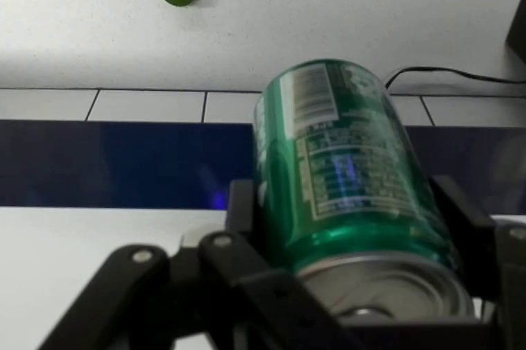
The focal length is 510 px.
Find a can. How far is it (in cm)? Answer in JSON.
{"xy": [356, 232], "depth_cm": 12.4}
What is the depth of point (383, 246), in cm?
12.2
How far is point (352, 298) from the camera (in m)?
0.125
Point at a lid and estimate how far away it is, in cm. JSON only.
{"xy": [377, 286], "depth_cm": 12.4}
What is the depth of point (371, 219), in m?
0.125
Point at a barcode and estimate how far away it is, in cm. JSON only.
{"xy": [313, 104], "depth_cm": 16.5}
